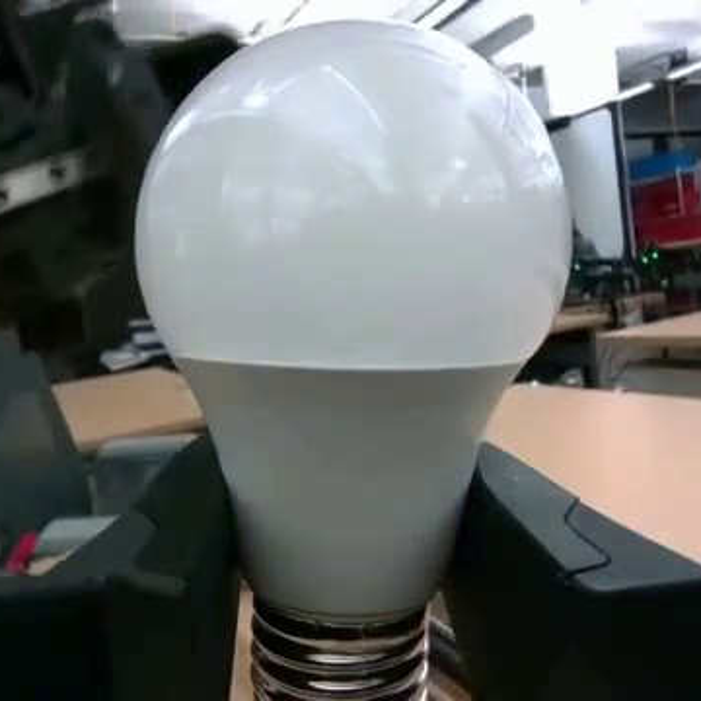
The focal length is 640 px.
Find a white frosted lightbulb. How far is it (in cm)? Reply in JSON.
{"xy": [347, 293], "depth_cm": 7.0}
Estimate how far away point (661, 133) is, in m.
4.515
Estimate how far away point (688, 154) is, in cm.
448.3
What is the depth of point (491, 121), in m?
0.074
